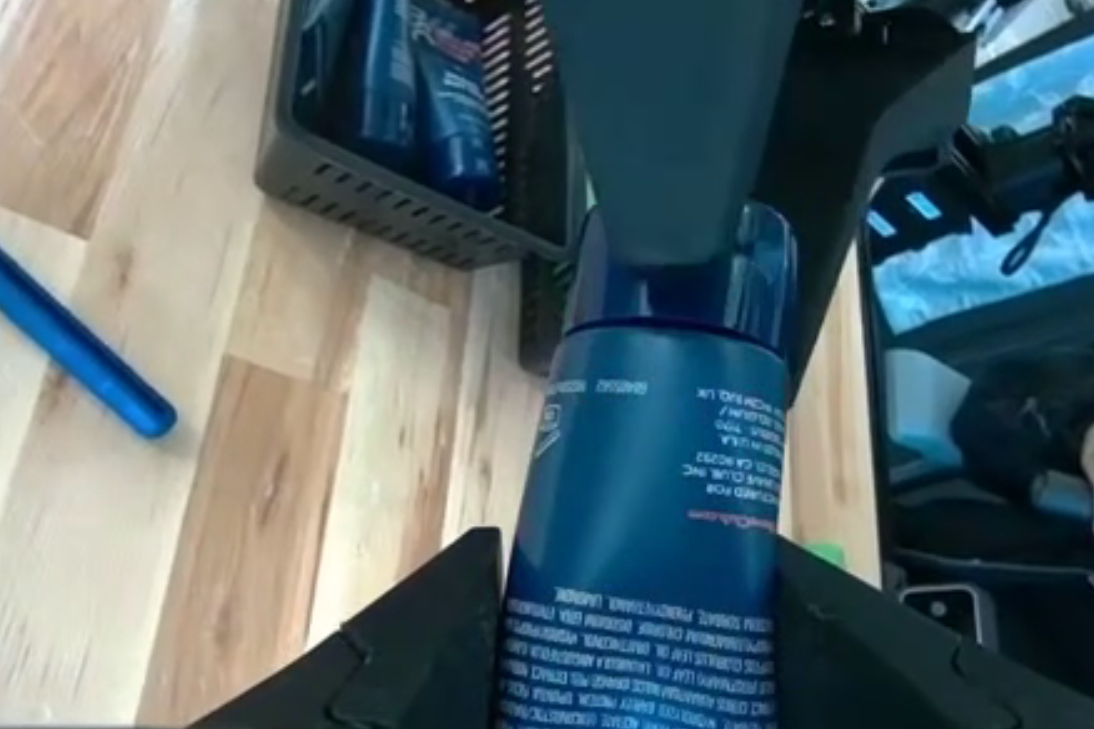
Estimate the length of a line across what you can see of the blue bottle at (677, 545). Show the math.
Physical span: about 3.0 cm
Opposite edges: (515, 542), (772, 547)
Span in pixels = sqrt((772 - 515)^2 + (547 - 542)^2) = 257 px
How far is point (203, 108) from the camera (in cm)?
26.7
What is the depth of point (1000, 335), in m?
2.230
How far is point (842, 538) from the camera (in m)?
0.476
